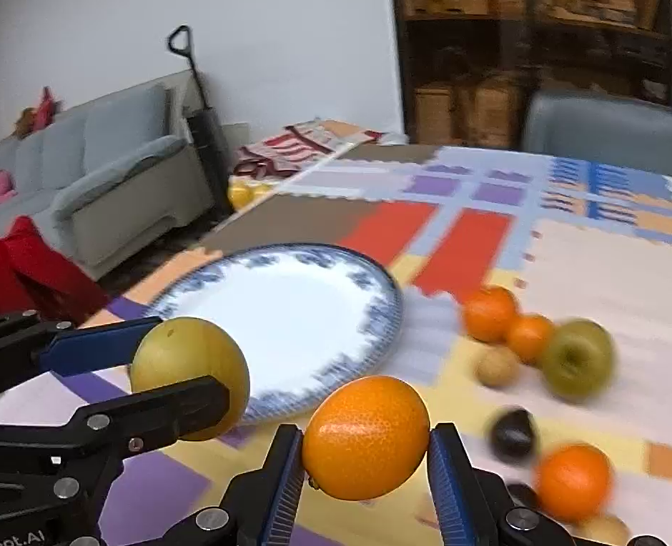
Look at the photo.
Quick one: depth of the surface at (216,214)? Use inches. 91.5 inches
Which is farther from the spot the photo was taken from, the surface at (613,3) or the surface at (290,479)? the surface at (613,3)
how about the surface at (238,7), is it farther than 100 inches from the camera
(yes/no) no
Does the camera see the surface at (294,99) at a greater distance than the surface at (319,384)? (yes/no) yes
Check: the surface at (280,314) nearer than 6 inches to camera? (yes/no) no
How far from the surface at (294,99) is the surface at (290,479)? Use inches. 77.0 inches
